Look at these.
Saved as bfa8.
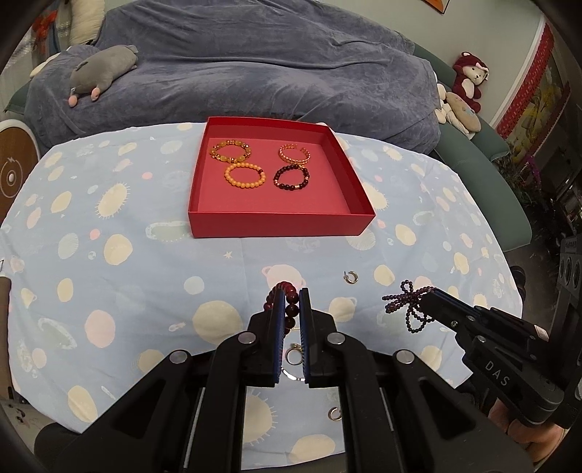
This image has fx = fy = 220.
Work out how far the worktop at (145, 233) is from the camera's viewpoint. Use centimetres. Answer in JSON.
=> {"estimate_cm": 24.9}
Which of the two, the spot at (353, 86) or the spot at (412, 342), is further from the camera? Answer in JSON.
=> {"estimate": "spot at (353, 86)"}
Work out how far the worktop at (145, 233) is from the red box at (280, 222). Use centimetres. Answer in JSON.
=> {"estimate_cm": 18.0}
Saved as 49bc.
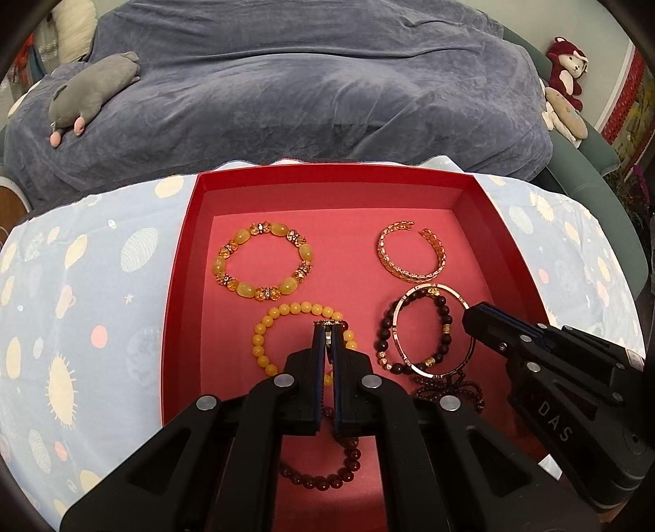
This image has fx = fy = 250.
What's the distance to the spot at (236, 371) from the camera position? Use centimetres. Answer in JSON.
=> {"estimate_cm": 13.9}
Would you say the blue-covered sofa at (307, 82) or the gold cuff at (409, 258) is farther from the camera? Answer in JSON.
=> {"estimate": "blue-covered sofa"}
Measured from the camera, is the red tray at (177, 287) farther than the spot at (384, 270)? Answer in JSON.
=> {"estimate": false}
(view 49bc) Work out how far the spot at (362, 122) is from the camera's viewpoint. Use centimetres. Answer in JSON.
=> {"estimate_cm": 58.5}
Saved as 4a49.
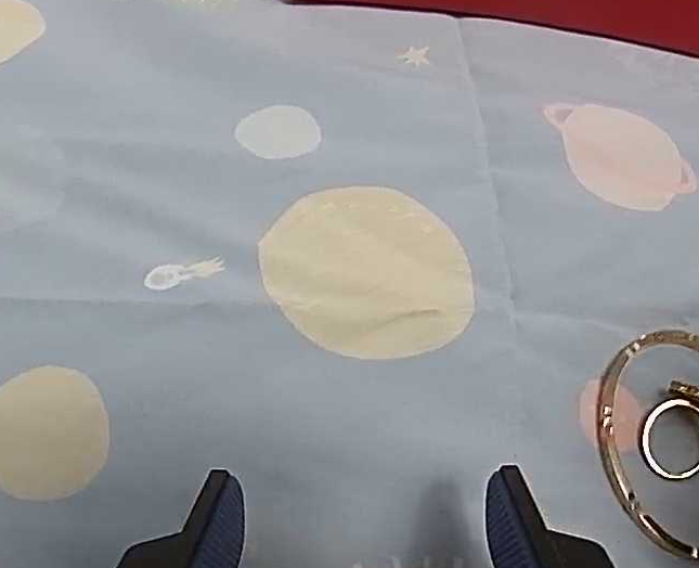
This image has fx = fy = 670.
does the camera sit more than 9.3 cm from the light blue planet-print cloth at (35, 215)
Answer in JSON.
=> {"estimate": true}
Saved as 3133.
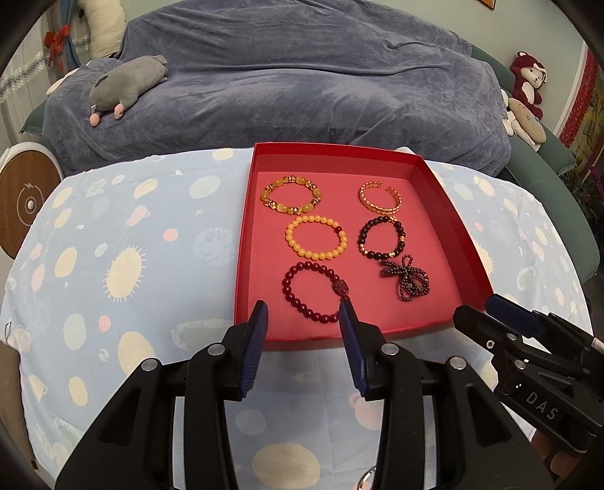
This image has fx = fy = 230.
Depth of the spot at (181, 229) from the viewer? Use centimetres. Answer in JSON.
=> {"estimate_cm": 24.2}
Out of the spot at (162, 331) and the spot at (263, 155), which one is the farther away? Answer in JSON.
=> {"estimate": "spot at (263, 155)"}
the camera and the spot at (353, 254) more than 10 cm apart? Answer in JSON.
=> {"estimate": true}
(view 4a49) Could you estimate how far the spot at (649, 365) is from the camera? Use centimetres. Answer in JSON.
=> {"estimate_cm": 15.9}
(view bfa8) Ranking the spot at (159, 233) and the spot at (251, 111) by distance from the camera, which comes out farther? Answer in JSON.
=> {"estimate": "spot at (251, 111)"}
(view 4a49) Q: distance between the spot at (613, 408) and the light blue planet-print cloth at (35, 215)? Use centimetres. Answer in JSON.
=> {"estimate_cm": 15.9}
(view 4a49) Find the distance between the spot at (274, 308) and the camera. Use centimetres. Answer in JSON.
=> {"estimate_cm": 16.0}
